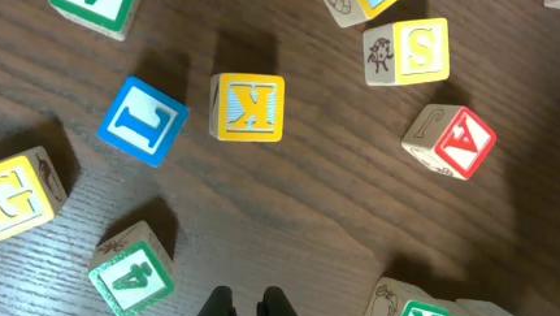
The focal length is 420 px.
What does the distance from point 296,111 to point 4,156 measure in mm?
147

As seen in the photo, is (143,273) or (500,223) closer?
(143,273)

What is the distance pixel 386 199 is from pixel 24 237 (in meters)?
0.20

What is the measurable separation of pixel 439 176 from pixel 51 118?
218 mm

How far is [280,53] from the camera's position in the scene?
0.727 feet

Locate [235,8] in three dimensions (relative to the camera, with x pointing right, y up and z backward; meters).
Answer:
(-0.023, 0.075, -0.211)

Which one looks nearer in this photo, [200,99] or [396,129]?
[200,99]

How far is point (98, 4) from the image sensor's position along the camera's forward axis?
16.5cm

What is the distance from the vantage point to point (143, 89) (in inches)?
6.91

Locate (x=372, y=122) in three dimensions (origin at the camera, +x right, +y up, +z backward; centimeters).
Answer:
(5.1, 2.0, -24.4)

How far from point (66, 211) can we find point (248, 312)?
0.374ft

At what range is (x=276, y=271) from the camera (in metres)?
0.24

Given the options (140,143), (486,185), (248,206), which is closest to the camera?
(140,143)

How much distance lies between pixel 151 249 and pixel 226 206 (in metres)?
0.05

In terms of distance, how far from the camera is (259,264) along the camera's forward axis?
0.24m

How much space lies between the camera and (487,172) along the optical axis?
273mm

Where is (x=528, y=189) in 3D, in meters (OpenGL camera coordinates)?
(0.159, -0.020, -0.284)

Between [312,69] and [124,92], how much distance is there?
0.10m

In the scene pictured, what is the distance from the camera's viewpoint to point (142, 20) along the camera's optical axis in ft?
0.65

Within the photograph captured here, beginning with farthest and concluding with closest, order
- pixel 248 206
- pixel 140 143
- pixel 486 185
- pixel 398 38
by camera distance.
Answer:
pixel 486 185 → pixel 248 206 → pixel 398 38 → pixel 140 143

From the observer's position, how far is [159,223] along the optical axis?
21.6 centimetres

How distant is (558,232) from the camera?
29.8 centimetres

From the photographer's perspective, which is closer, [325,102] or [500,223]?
[325,102]
